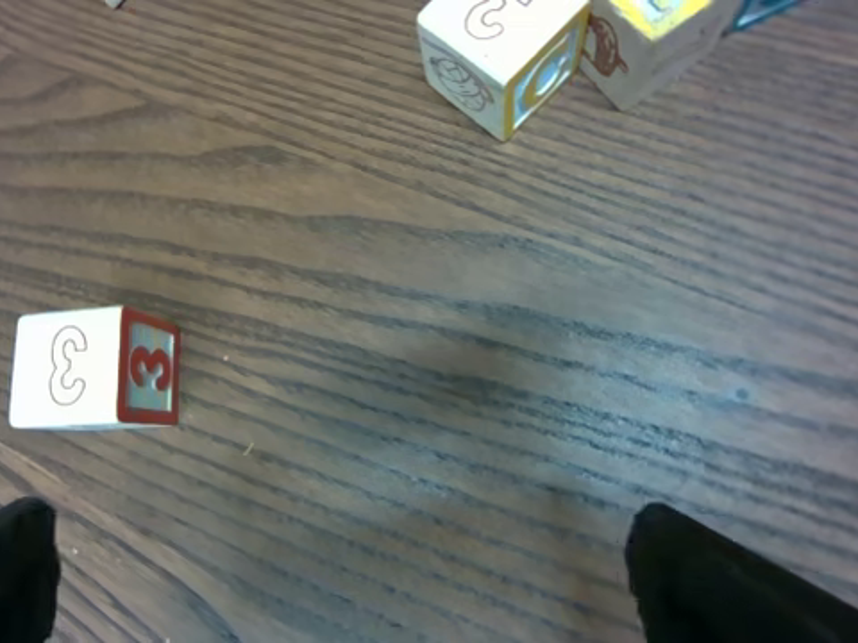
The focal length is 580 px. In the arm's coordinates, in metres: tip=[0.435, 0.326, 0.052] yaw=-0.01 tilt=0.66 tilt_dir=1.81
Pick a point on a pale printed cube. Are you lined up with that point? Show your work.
Pale printed cube: at (504, 56)
Spot straight below the gripper: (398, 498)
Gap right in the image: about 0.030 m
Gap up in the image: about 0.103 m
Image right, in the arm's axes = (cos(yaw), sin(yaw)) = (cos(-0.01), sin(-0.01)) = (1.000, -0.010)
Image up, in the arm's axes = (-sin(yaw), cos(yaw)) = (0.010, 1.000)
Move = gap right * image right + gap up * image up = 0.030 * (1.000, -0.010) + 0.103 * (0.010, 1.000) = (0.031, 0.103) m
Target = tip + move = (0.435, 0.326) + (0.031, 0.103) = (0.466, 0.429) m
Distance to move = sqrt(0.031^2 + 0.103^2) = 0.108 m
Lined up (within 0.02 m)? 0.108 >= 0.02, so no
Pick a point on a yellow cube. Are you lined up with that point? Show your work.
Yellow cube: at (656, 34)
Spot straight below the gripper: (398, 498)
Gap right in the image: about 0.064 m
Gap up in the image: about 0.105 m
Image right, in the arm's axes = (cos(yaw), sin(yaw)) = (cos(-0.01), sin(-0.01)) = (1.000, -0.010)
Image up, in the arm's axes = (-sin(yaw), cos(yaw)) = (0.010, 1.000)
Move = gap right * image right + gap up * image up = 0.064 * (1.000, -0.010) + 0.105 * (0.010, 1.000) = (0.065, 0.104) m
Target = tip + move = (0.435, 0.326) + (0.065, 0.104) = (0.500, 0.430) m
Distance to move = sqrt(0.065^2 + 0.104^2) = 0.123 m
Lined up (within 0.02 m)? 0.123 >= 0.02, so no
